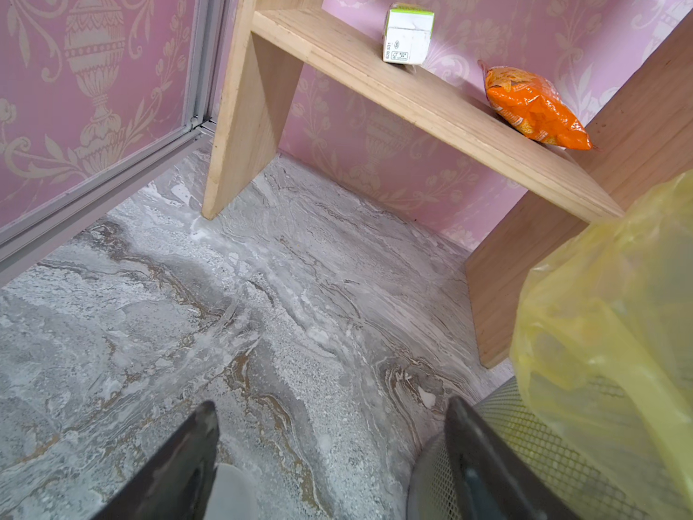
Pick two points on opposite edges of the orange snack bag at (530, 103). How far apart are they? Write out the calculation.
Real size ≈ 13.1 cm
Opposite edges: (491, 68), (581, 150)
Size in pixels = √((581 - 491)² + (150 - 68)²) = 122 px
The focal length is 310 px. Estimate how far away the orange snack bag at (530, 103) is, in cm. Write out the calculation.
Distance = focal length · real size / size in pixels = 310 · 13.1 / 122 = 33.3 cm
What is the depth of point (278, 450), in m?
0.240
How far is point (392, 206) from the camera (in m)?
0.615
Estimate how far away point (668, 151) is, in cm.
28.2
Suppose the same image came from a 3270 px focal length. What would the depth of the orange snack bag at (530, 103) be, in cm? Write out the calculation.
Distance = focal length · real size / size in pixels = 3270 · 13.1 / 122 = 351.1 cm
